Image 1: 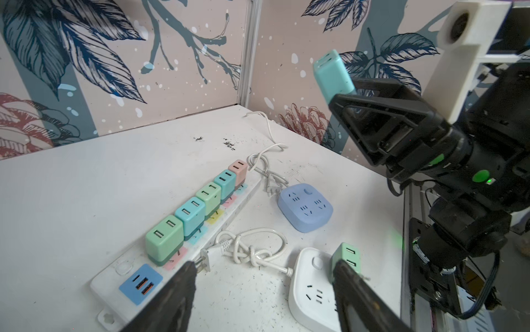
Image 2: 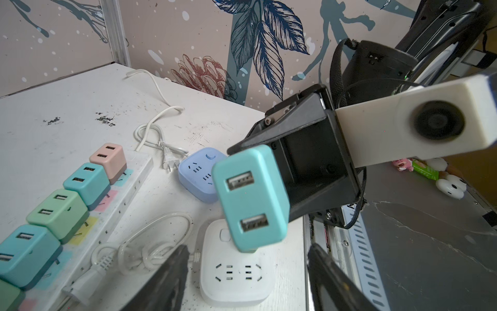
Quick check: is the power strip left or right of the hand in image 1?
left

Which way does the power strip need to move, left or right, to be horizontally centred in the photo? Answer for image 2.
right

